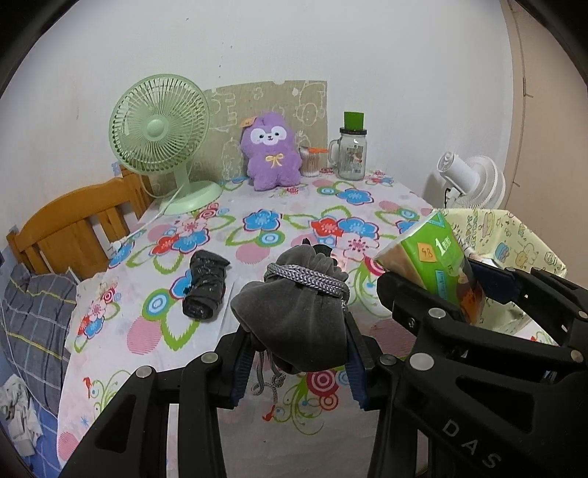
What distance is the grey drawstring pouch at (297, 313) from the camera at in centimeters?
The distance between the camera and the grey drawstring pouch at (297, 313) comes out to 8.8 centimeters.
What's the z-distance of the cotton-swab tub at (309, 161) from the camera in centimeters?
Seen from the camera, the cotton-swab tub at (309, 161) lies at a depth of 56.8 centimeters.
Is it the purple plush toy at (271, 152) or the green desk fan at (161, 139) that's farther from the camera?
Checking the purple plush toy at (271, 152) against the green desk fan at (161, 139), the farther from the camera turns out to be the purple plush toy.
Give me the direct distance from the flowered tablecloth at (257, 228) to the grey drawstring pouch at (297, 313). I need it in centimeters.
The actual distance between the flowered tablecloth at (257, 228) and the grey drawstring pouch at (297, 313) is close to 32.3 centimeters.
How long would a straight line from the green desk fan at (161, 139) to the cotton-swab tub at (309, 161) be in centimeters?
The distance from the green desk fan at (161, 139) to the cotton-swab tub at (309, 161) is 37.9 centimeters.
